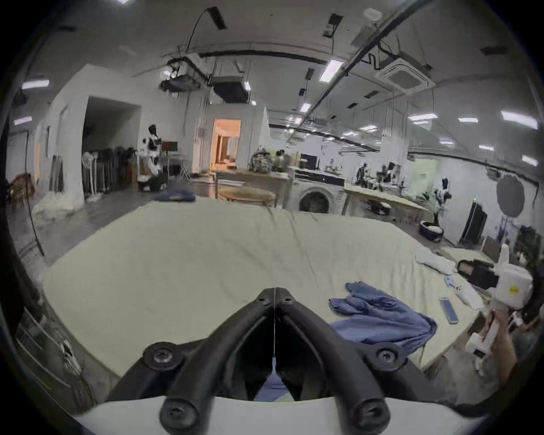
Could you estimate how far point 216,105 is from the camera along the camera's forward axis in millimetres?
5467

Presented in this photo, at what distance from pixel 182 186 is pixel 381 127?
851.6 cm

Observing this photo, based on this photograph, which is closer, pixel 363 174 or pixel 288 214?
pixel 288 214

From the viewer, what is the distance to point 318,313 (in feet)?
1.259

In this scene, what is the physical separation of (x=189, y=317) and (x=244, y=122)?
272.61 inches

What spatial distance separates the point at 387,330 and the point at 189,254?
26.58 inches

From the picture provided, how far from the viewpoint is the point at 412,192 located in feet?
13.546

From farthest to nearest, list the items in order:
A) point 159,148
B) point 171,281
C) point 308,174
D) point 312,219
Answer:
1. point 159,148
2. point 308,174
3. point 312,219
4. point 171,281

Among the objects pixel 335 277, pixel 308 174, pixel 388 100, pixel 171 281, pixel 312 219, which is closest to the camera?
pixel 171 281

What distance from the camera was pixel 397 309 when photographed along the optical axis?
34.1 cm

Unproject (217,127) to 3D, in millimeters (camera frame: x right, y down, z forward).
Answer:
(-2321, -3823, 5906)

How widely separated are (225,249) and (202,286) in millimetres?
208

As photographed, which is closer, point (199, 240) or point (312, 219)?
point (199, 240)

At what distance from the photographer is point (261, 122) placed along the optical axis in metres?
5.801

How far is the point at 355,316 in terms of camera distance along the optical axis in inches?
14.46

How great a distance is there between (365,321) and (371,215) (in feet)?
14.730

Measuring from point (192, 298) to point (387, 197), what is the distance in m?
2.333

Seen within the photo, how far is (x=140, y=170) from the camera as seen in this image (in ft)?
12.180

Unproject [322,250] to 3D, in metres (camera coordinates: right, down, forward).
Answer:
(0.226, 0.147, 0.700)

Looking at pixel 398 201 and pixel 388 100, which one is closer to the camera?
pixel 398 201

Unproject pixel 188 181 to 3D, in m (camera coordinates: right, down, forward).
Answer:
(-2.647, -1.153, 4.591)

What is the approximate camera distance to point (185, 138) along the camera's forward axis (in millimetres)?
5160

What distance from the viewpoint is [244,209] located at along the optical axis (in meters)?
1.075
